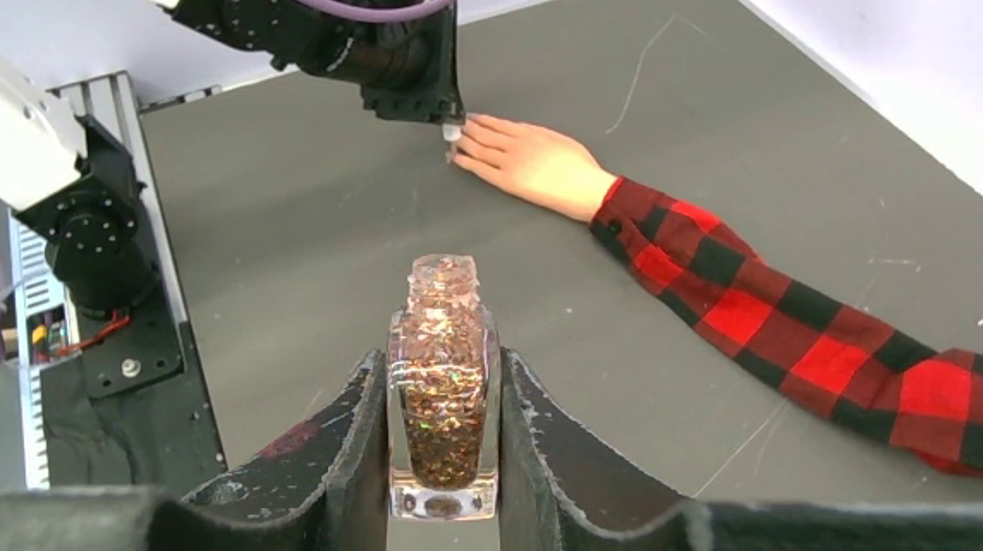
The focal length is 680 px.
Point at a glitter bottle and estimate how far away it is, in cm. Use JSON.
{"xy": [444, 345], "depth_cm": 11.9}
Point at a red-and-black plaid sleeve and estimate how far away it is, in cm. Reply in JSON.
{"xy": [944, 405], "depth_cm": 43.6}
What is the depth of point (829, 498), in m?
0.46
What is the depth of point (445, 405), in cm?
12.0
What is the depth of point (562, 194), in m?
0.59
